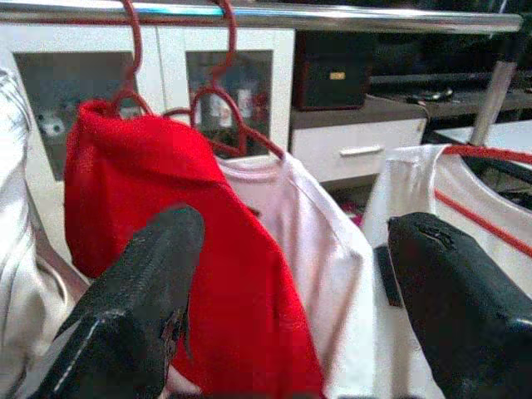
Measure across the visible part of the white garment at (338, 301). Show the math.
Actual span ≈ 21.1 cm
Edge pixels: (274, 161), (373, 378)
Span in the image = sqrt((373 - 274)^2 + (378 - 161)^2) = 239 px
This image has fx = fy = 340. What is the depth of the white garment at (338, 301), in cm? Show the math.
Depth = focal length * actual span / span in the image = 340 * 21.1 / 239 = 30.0 cm
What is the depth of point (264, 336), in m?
0.290
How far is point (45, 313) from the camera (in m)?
0.214
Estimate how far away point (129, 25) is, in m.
0.305
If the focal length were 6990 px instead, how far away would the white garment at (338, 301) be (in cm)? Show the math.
Depth = focal length * actual span / span in the image = 6990 * 21.1 / 239 = 617.1 cm
